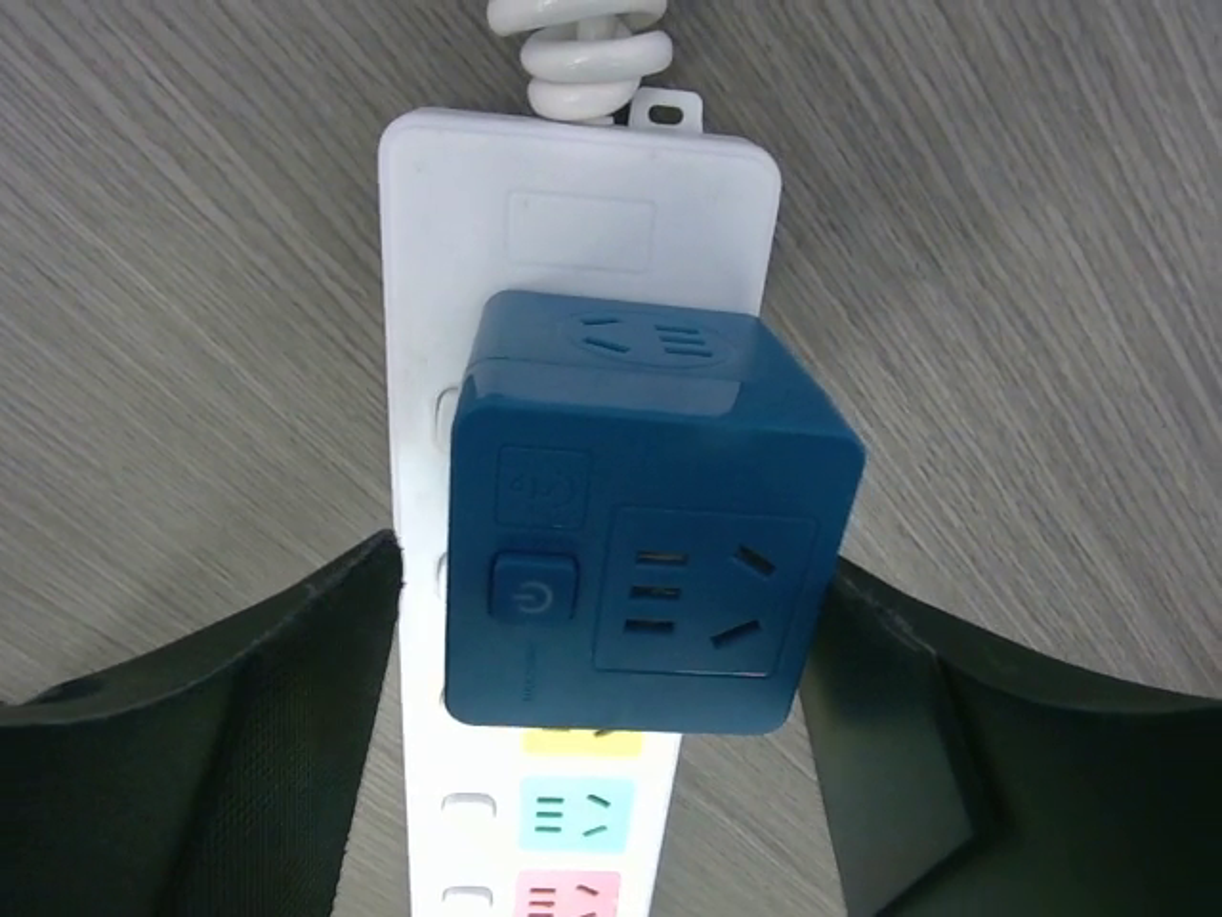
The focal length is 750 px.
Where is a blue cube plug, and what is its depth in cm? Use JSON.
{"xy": [655, 472], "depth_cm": 10.4}
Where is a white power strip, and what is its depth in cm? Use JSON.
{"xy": [541, 822], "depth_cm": 22.0}
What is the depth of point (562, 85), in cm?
13.9
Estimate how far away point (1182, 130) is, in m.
0.172
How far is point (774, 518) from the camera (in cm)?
10.8
